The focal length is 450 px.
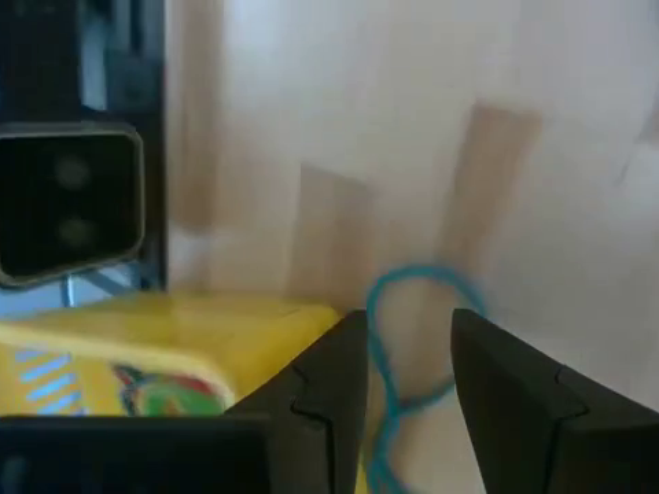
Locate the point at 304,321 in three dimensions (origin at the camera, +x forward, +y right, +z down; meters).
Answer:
(0.120, -0.007, 0.020)

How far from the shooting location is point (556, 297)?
0.099 meters

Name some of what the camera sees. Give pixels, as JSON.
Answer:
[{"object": "blue band", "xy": [400, 342]}]

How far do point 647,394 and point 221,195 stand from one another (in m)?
0.127

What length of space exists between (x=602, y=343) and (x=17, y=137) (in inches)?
5.94

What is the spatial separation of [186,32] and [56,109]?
4.1cm

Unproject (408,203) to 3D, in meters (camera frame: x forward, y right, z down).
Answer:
(0.111, 0.020, -0.011)

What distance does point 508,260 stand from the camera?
102mm

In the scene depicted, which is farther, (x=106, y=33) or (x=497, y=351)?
(x=106, y=33)

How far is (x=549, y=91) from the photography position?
0.087 m

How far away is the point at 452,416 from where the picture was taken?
12.4 centimetres

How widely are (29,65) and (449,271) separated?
0.123 metres

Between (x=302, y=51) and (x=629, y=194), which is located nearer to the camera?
(x=629, y=194)

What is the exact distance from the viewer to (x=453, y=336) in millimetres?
102

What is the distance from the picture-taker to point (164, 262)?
16.7cm

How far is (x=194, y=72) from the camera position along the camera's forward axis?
13.4cm

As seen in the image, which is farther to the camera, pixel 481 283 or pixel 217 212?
pixel 217 212

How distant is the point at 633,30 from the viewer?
77mm
